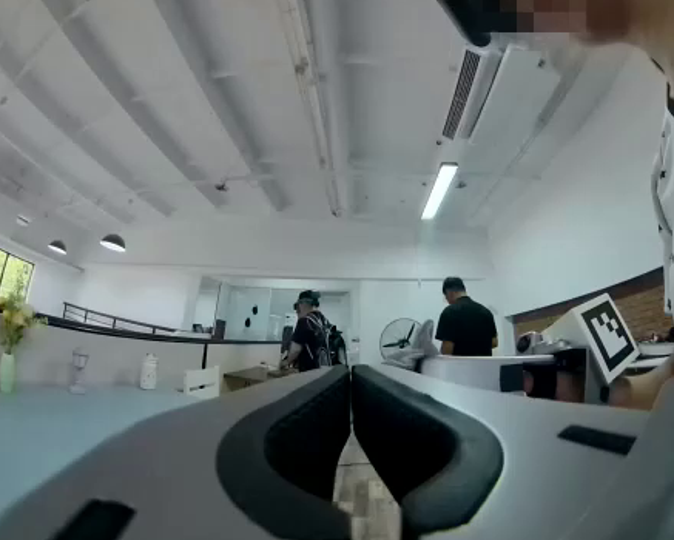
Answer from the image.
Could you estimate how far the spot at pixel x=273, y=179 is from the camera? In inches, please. approximately 151.1 inches
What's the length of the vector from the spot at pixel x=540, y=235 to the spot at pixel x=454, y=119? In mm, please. approximately 2325 millimeters
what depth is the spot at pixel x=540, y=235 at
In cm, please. approximately 263.2 centimeters
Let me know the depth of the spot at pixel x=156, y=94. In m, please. approximately 2.073 meters
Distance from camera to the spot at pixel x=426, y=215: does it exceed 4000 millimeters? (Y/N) N
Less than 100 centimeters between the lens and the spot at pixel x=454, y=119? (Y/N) N
